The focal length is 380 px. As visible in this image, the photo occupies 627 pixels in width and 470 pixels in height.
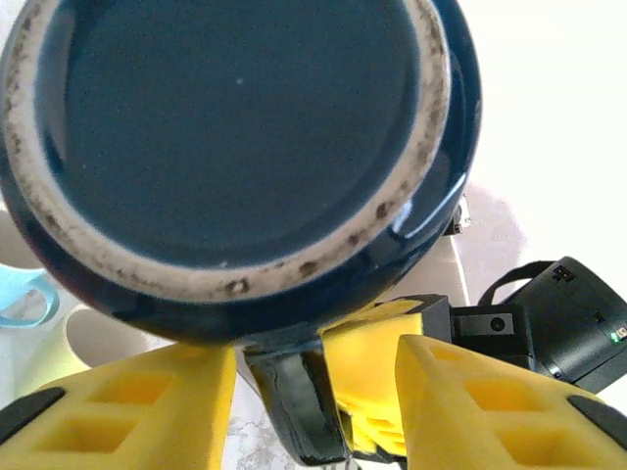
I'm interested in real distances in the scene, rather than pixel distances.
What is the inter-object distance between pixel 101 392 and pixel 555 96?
2.056 feet

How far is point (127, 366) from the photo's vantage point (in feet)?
0.24

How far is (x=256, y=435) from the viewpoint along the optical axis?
1.820 feet

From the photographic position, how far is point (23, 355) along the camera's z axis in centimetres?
38.2

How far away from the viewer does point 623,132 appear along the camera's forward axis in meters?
0.47

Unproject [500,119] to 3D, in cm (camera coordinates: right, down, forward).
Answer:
(27.0, -16.3, 54.7)

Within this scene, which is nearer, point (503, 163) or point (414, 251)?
point (414, 251)

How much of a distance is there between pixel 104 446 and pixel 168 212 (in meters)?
0.04

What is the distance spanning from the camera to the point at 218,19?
60 mm

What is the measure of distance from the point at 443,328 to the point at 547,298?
0.11m

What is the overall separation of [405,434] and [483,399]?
24 mm

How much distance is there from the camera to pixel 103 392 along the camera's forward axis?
6.5 centimetres

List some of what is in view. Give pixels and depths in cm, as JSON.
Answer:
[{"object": "handle", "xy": [299, 412], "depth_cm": 7.5}]

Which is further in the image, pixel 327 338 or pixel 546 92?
pixel 546 92

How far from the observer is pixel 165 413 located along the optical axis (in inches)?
2.30

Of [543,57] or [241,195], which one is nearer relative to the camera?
[241,195]

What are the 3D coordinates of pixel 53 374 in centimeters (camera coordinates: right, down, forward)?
(-21.8, 11.9, 32.0)

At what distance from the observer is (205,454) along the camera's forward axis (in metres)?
0.07
